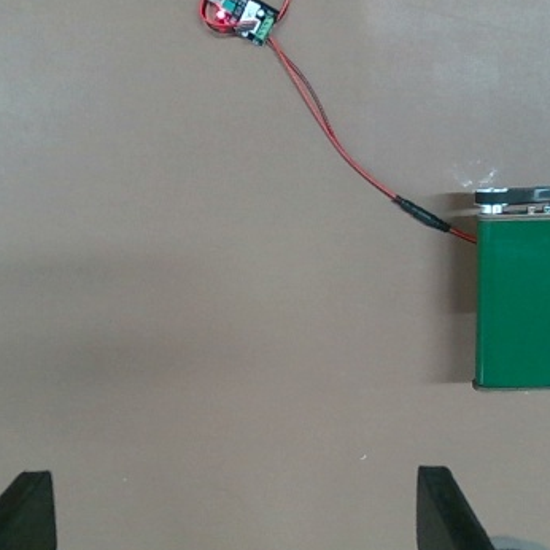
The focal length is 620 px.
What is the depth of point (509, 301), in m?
0.531
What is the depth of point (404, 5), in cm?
55.6
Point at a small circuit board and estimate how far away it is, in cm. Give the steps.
Position in the image: (250, 13)
Endpoints: (221, 2), (271, 29)
Span in pixels = √((271 − 221)² + (29 − 2)²) = 57 px
Physical span ≈ 5.1 cm
Distance from the camera = focal length × physical span ÷ span in pixels = 620 × 5.1 ÷ 57 = 55.5 cm
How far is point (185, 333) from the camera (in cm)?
61.8
